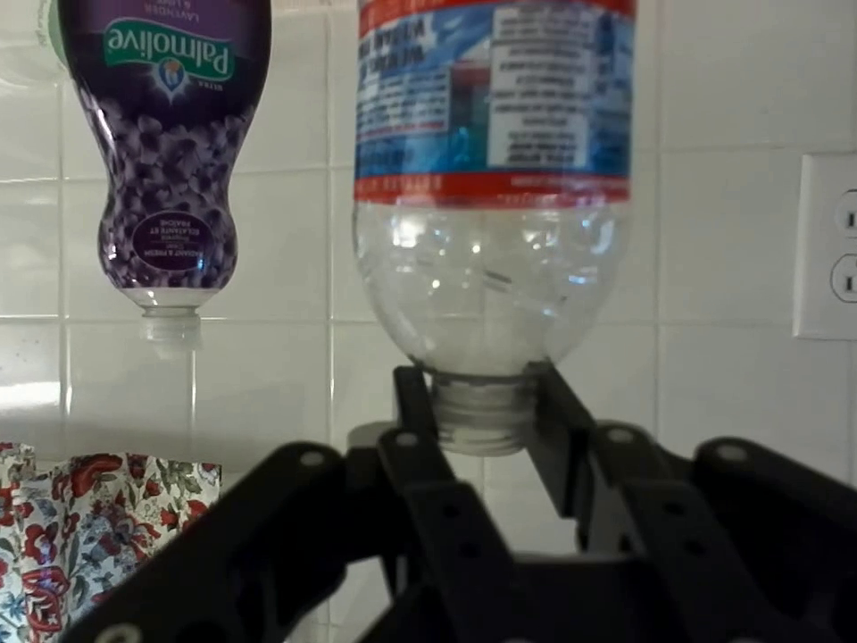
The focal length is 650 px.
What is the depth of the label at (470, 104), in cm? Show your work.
Physical size: about 5.8 cm
Edge pixels: (358, 104), (630, 104)
Size in pixels = 630 - 358 = 272 px
Depth = focal length * physical size / size in pixels = 650 * 5.8 / 272 = 13.9 cm
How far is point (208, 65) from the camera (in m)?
0.31
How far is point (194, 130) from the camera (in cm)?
31.2
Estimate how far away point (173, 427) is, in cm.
49.9
